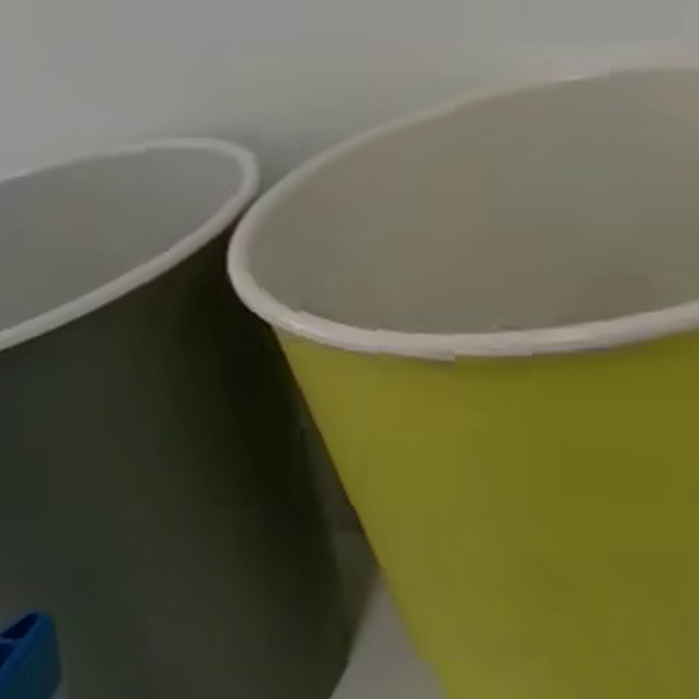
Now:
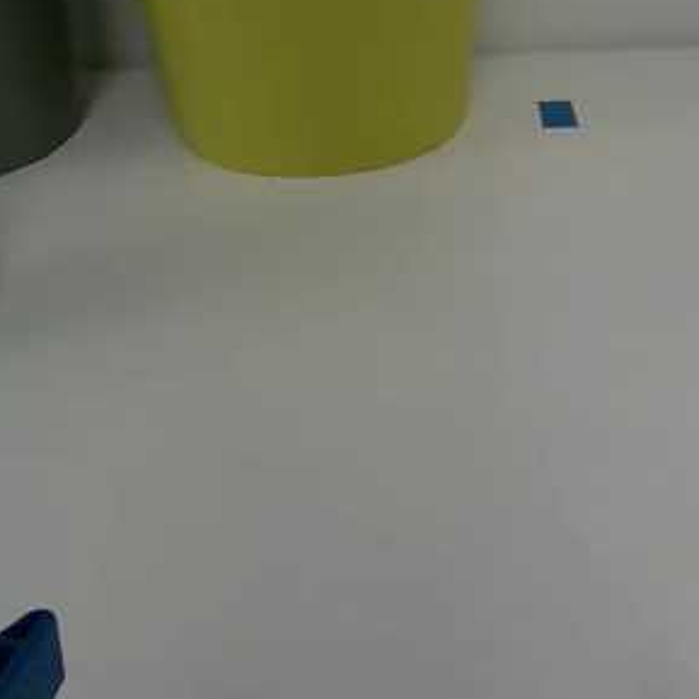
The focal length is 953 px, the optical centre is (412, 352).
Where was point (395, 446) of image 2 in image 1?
out of view
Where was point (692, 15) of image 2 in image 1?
out of view
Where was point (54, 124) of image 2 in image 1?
[311, 693]
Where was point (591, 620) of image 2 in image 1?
out of view
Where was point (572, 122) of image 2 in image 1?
out of view
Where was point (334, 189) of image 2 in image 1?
out of view
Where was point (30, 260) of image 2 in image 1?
out of view
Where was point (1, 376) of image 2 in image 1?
out of view
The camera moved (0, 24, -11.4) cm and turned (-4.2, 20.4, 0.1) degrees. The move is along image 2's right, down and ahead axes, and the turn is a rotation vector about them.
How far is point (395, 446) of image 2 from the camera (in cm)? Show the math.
In image 1: out of view, so can't triangulate
Depth: about 30.0 cm
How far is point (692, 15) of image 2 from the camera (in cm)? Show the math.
In image 1: out of view, so can't triangulate
Depth: about 59.8 cm
